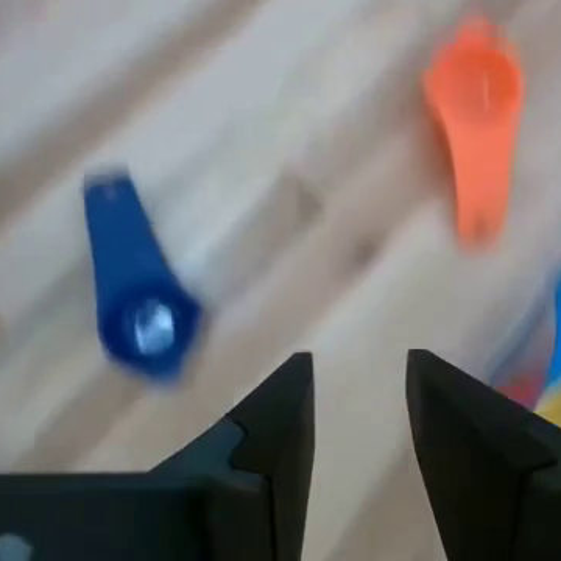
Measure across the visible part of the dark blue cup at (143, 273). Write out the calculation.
Physical span ≈ 11.9 cm
Endpoints: (133, 182), (155, 379)
Span in pixels = √((155 - 133)² + (379 - 182)²) = 198 px
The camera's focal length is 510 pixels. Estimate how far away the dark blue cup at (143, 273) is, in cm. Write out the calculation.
Distance from the camera = focal length × physical span / span in pixels = 510 × 11.9 / 198 = 30.7 cm
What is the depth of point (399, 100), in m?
0.340
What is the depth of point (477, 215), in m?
0.320
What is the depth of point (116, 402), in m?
0.288
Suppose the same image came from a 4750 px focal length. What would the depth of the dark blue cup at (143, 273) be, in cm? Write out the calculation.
Distance from the camera = focal length × physical span / span in pixels = 4750 × 11.9 / 198 = 285.5 cm
